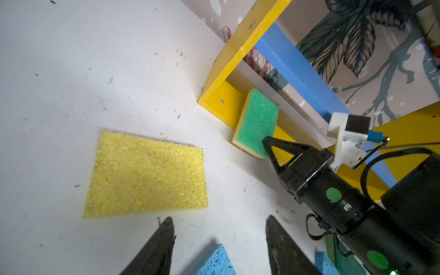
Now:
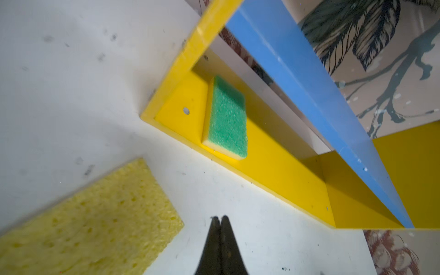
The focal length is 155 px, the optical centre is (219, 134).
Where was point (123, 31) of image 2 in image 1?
[185, 51]
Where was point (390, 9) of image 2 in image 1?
[367, 31]
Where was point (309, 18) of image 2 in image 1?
[305, 40]
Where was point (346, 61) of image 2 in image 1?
[339, 71]
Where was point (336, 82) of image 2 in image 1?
[334, 88]
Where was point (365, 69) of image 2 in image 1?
[357, 76]
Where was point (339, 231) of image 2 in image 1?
hidden
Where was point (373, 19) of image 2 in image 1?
[355, 38]
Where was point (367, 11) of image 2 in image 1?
[349, 33]
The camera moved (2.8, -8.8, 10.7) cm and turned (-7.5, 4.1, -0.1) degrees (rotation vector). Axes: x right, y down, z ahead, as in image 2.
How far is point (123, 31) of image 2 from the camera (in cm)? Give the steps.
In image 1: (185, 51)
Lens distortion: small, but non-square pixels can throw off triangulation
Depth by eye: about 20.2 cm
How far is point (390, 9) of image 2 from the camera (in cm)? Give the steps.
In image 1: (367, 31)
Lens distortion: small, but non-square pixels can throw off triangulation
Depth by eye: about 34.8 cm
